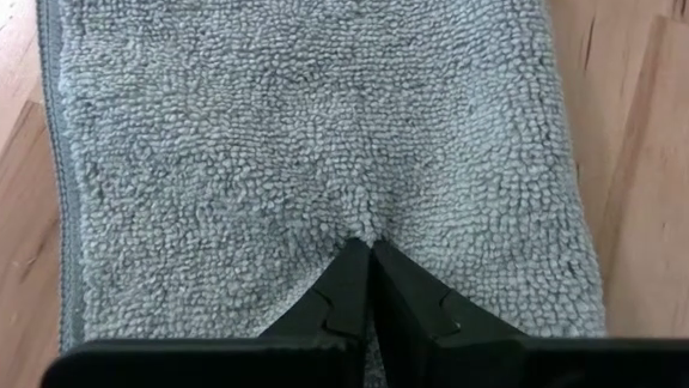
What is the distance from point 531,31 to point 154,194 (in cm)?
10.6

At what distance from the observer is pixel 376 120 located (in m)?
0.10

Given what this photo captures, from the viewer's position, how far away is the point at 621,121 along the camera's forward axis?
10.1 centimetres

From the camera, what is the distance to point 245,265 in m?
0.10

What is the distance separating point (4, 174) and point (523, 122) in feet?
0.44

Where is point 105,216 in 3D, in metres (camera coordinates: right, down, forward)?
(-0.060, 0.006, 0.097)

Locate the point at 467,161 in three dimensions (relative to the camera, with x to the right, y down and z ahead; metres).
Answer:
(0.032, -0.009, 0.101)

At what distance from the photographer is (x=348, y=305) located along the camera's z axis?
2.67 inches

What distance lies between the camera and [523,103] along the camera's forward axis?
0.323 ft

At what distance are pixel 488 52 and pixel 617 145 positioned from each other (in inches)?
1.62

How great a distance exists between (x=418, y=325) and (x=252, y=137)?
6.4 cm

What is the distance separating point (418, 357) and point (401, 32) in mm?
86

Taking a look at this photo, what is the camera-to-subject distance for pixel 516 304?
92 millimetres

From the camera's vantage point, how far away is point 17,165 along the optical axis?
0.10m

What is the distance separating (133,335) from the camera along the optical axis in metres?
0.09

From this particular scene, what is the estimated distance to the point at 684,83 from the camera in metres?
0.10

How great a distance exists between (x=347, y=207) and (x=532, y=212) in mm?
45

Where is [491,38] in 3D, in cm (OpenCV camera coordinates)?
(3.9, -4.1, 10.3)
